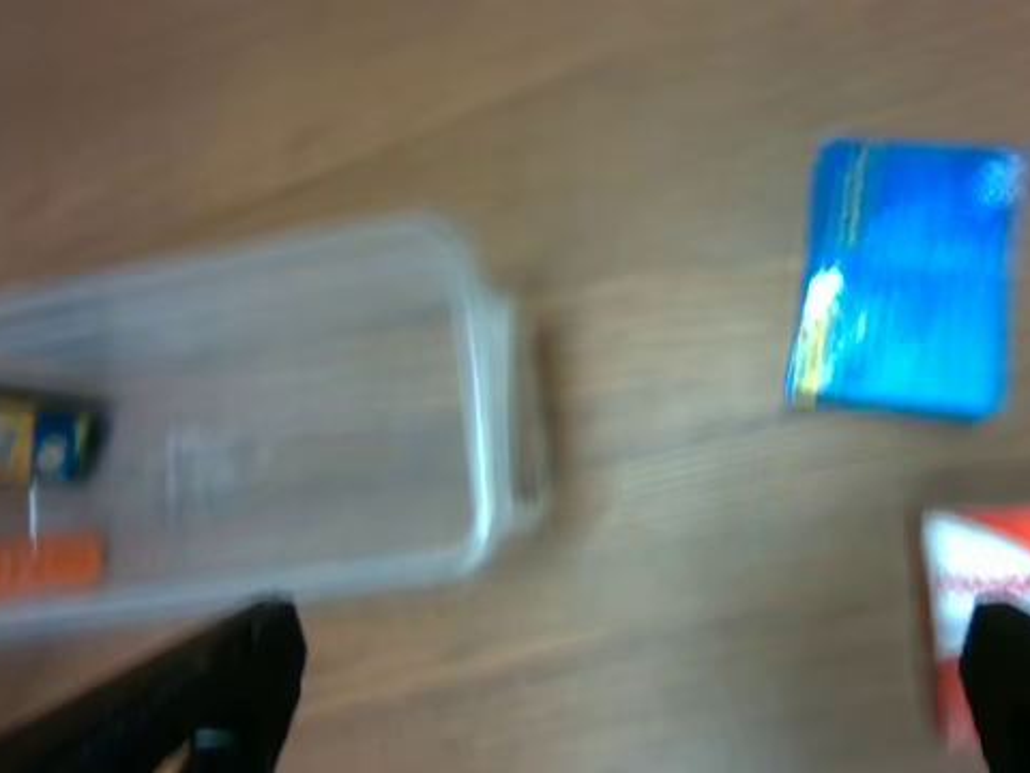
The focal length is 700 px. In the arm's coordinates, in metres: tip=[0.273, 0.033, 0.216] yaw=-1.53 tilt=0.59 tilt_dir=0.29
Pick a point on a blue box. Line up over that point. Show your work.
Blue box: at (917, 207)
Where the gripper would land: (706, 528)
Offset right in the image: about 0.092 m
Offset up in the image: about 0.135 m
Image right, in the arm's axes = (cos(yaw), sin(yaw)) = (cos(-1.53), sin(-1.53)) = (0.041, -0.999)
Image up, in the arm's axes = (-sin(yaw), cos(yaw)) = (0.999, 0.041)
Move = offset right * image right + offset up * image up = 0.092 * (0.041, -0.999) + 0.135 * (0.999, 0.041) = (0.139, -0.086) m
New position = tip + move = (0.273, 0.033) + (0.139, -0.086) = (0.412, -0.053) m
Distance to move = sqrt(0.139^2 + (-0.086)^2) = 0.163 m
Already lined up (within 0.02 m)? 0.163 >= 0.02, so no
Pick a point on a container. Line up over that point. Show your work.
Container: at (301, 363)
Where the gripper would land: (706, 528)
Offset right in the image: about -0.211 m
Offset up in the image: about 0.081 m
Image right, in the arm's axes = (cos(yaw), sin(yaw)) = (cos(-1.53), sin(-1.53)) = (0.041, -0.999)
Image up, in the arm's axes = (-sin(yaw), cos(yaw)) = (0.999, 0.041)
Move = offset right * image right + offset up * image up = -0.211 * (0.041, -0.999) + 0.081 * (0.999, 0.041) = (0.072, 0.214) m
New position = tip + move = (0.273, 0.033) + (0.072, 0.214) = (0.345, 0.247) m
Distance to move = sqrt(0.072^2 + 0.214^2) = 0.226 m
Already lined up (within 0.02 m)? 0.226 >= 0.02, so no
